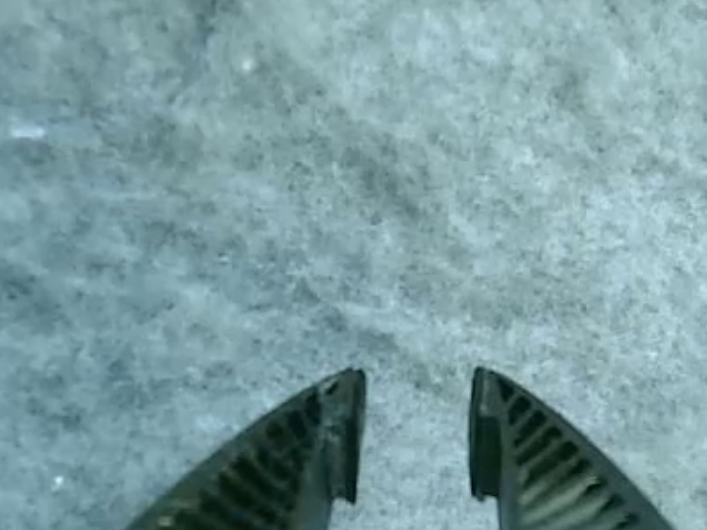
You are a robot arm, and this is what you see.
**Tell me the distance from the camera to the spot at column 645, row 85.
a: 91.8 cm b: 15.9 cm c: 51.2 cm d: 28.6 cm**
b

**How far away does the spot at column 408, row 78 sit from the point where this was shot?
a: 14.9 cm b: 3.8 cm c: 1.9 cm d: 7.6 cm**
a

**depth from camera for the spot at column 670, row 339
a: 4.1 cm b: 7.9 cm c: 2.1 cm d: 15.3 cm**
d

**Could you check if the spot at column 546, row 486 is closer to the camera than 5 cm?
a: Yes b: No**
b

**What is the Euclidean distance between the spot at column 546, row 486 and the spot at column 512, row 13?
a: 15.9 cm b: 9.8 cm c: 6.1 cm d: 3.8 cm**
b

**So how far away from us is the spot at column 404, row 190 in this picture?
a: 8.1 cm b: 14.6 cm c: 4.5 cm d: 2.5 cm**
b

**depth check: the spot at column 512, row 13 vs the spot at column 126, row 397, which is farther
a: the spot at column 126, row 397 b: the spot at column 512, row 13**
b

